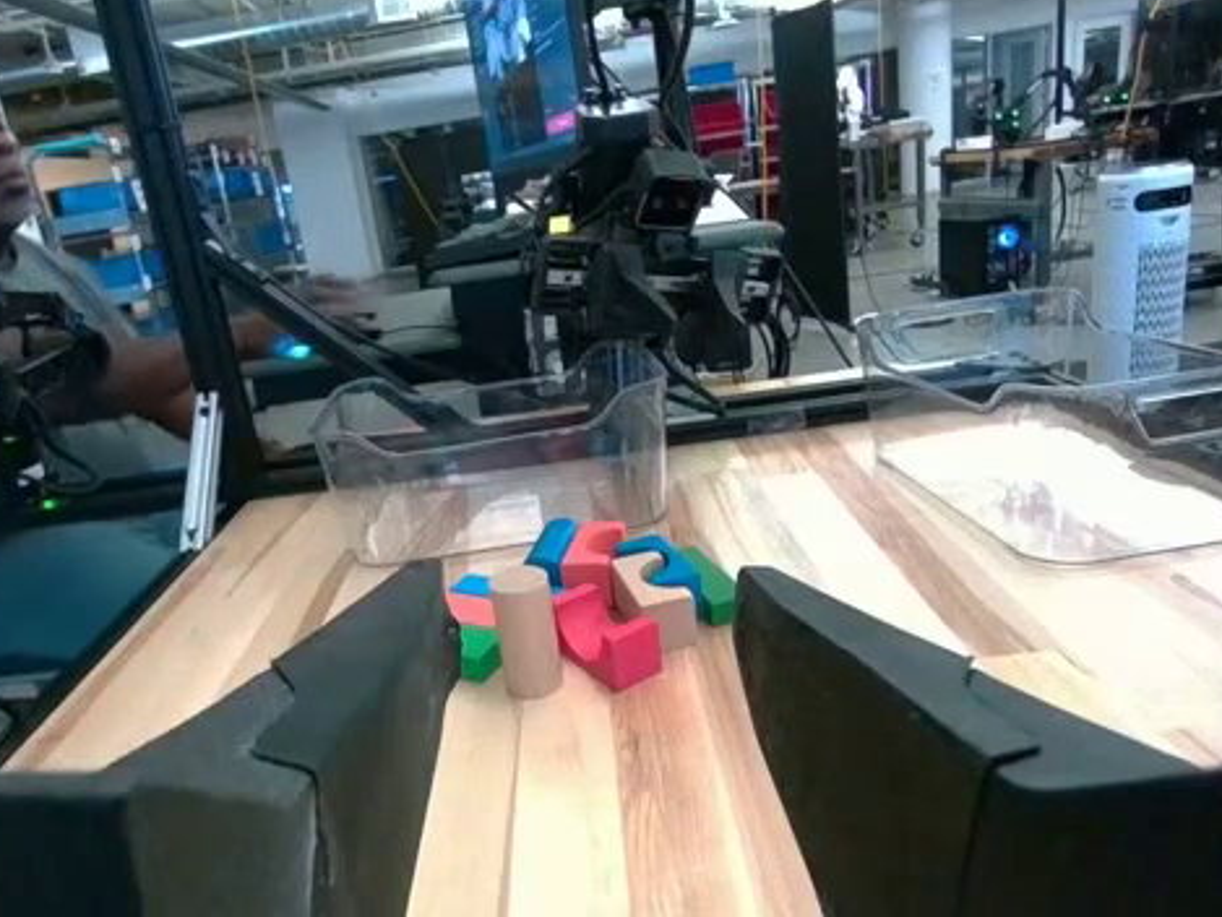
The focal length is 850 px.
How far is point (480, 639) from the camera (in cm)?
44.7
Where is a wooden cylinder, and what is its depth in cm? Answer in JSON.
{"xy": [522, 603], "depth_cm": 40.9}
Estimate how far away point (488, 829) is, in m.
0.331
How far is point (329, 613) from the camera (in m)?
0.517
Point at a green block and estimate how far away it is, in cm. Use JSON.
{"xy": [483, 657], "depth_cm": 43.7}
